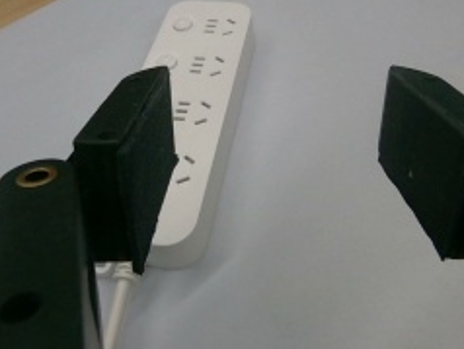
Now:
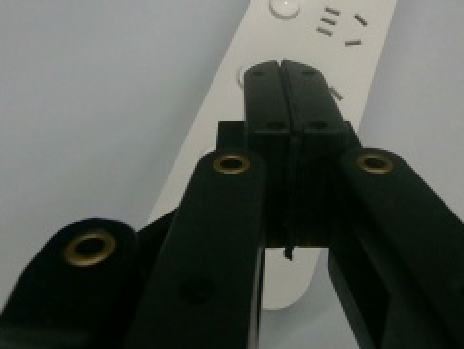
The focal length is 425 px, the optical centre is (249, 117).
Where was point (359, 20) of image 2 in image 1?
[218, 59]
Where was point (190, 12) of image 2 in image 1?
[111, 89]
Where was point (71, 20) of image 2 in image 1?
[25, 112]
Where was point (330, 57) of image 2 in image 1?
[200, 85]
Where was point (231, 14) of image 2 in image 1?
hidden
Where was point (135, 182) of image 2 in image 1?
hidden
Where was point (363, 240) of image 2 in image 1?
on the gripper
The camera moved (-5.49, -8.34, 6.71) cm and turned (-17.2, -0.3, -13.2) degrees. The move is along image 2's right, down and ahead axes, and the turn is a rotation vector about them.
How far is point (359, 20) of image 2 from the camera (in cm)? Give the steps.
Same point in image 1: (218, 59)
Lens distortion: small
Without the rotation = (218, 59) rotated by (17.2, 0.3, 13.2) degrees = (248, -86)
Disparity in x = 248 − 359 = -111 px
Pixels from centre = 248 − 249 = -1 px
Depth = (focal length × move right − pixels from centre × move ahead) / disparity = (425 × (-5.49) − (-1) × 6.71) / (-111) = (-2333.25 − (-6.71)) / (-111) = -2326.54 / (-111) = 21.0 cm
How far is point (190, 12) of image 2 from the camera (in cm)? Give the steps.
Same point in image 1: (111, 89)
Lens distortion: small
Without the rotation = (111, 89) rotated by (17.2, 0.3, 13.2) degrees = (129, -79)
Disparity in y = -79 − 12 = -91 px
Pixels from centre = -79 − 117 = -196 px
Depth = (focal length × move down − pixels from centre × move ahead) / disparity = (425 × (-8.34) − (-196) × 6.71) / (-91) = (-3544.5 − (-1315.16)) / (-91) = -2229.34 / (-91) = 24.5 cm
